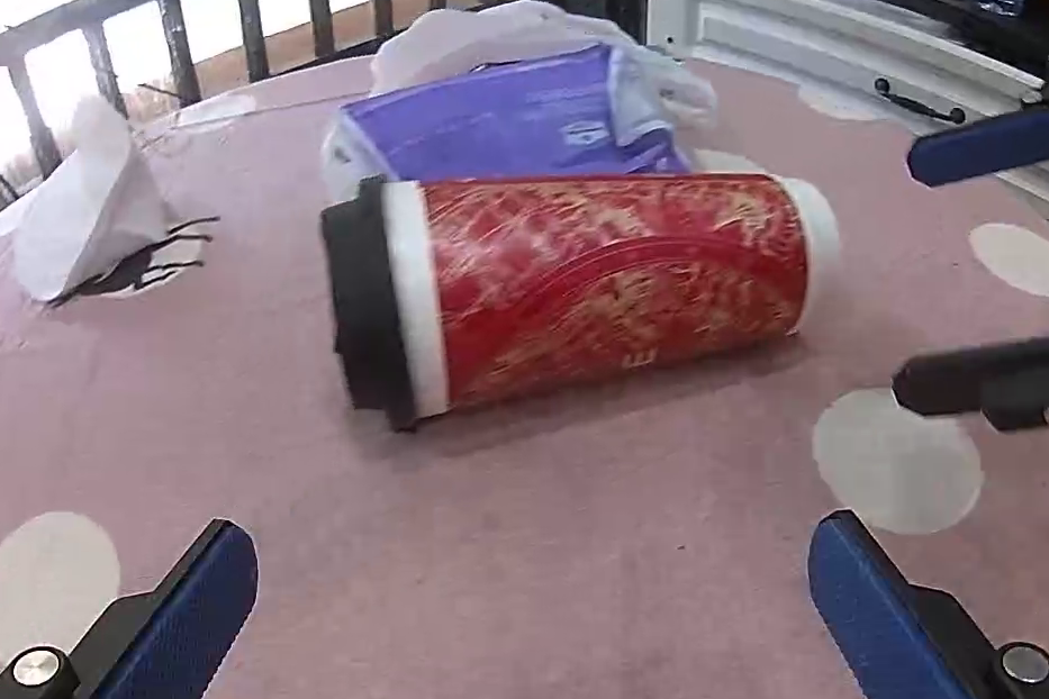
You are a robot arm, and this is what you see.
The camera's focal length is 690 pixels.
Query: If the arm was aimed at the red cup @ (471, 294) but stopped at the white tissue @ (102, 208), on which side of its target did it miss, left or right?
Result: Left
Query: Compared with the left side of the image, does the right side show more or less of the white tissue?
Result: Less
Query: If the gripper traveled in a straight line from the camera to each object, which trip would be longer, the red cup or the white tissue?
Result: The white tissue
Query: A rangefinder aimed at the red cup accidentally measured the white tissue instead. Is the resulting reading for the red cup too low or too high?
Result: Too high
